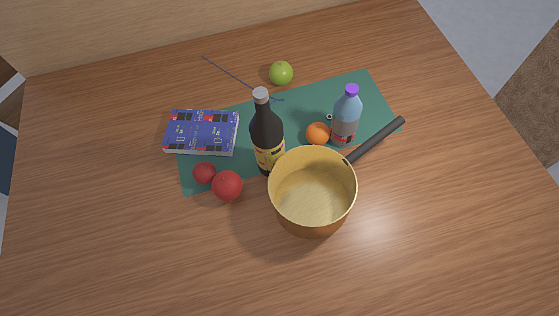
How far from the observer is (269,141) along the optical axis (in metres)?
0.70

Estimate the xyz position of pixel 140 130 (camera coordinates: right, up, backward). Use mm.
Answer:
(-411, 83, -956)

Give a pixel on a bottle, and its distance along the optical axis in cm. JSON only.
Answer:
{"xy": [265, 132], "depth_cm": 68.1}

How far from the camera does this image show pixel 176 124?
92.0cm

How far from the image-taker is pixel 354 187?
73.5 cm

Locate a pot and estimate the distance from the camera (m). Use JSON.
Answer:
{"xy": [318, 186], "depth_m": 0.835}

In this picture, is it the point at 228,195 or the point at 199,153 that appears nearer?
the point at 228,195

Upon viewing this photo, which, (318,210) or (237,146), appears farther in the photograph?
(237,146)

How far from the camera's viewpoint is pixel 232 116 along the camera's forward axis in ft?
3.03

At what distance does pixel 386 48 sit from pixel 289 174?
55.4 centimetres

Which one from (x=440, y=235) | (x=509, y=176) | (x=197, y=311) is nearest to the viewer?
(x=197, y=311)

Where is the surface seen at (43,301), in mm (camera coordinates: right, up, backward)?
(-542, -330, -741)

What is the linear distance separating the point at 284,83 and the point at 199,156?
333 millimetres

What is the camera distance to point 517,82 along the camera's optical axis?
1657 millimetres

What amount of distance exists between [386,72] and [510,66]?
172.5cm

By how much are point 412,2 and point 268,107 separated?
2.798ft

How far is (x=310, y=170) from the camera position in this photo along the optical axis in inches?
33.76

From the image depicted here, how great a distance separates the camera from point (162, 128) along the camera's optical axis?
3.130 ft

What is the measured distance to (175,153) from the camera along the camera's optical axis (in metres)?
0.91

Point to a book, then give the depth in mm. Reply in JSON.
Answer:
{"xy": [201, 132], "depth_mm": 903}
